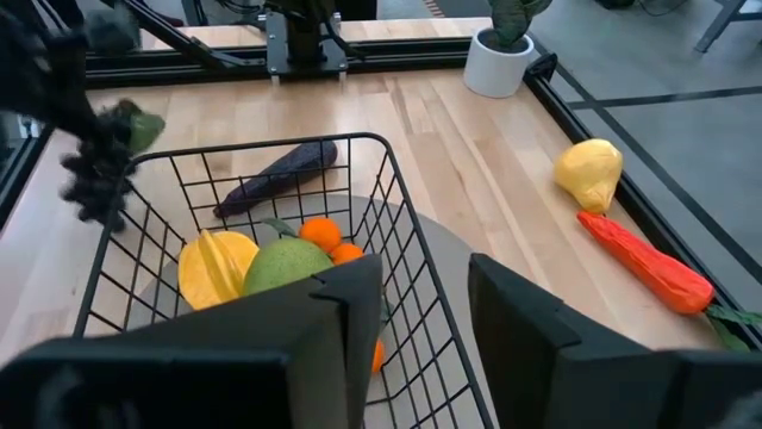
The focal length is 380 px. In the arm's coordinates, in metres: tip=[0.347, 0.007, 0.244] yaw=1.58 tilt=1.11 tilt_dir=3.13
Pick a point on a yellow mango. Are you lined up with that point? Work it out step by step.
Yellow mango: at (588, 165)
Where the gripper would land, going straight down: below the picture
Error right in the picture ~ 0.251 m
Error up in the picture ~ 0.302 m
Picture right, in the arm's axes = (cos(yaw), sin(yaw)) = (cos(1.58), sin(1.58)) = (-0.009, 1.000)
Picture up, in the arm's axes = (-sin(yaw), cos(yaw)) = (-1.000, -0.009)
Move = error right * picture right + error up * picture up = 0.251 * (-0.009, 1.000) + 0.302 * (-1.000, -0.009) = (-0.304, 0.248) m
Goal = tip + move = (0.347, 0.007) + (-0.304, 0.248) = (0.043, 0.255) m
Distance to move = sqrt((-0.304)**2 + 0.248**2) = 0.392 m
Lined up (within 0.02 m)? 0.392 >= 0.02, so no
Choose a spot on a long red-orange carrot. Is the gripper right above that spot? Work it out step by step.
Long red-orange carrot: at (681, 287)
Where the gripper would land, going straight down: below the picture
Error right in the picture ~ 0.307 m
Error up in the picture ~ 0.152 m
Picture right, in the arm's axes = (cos(yaw), sin(yaw)) = (cos(1.58), sin(1.58)) = (-0.009, 1.000)
Picture up, in the arm's axes = (-sin(yaw), cos(yaw)) = (-1.000, -0.009)
Move = error right * picture right + error up * picture up = 0.307 * (-0.009, 1.000) + 0.152 * (-1.000, -0.009) = (-0.155, 0.306) m
Goal = tip + move = (0.347, 0.007) + (-0.155, 0.306) = (0.192, 0.313) m
Distance to move = sqrt((-0.155)**2 + 0.306**2) = 0.343 m
Lined up (within 0.02 m)? 0.343 >= 0.02, so no
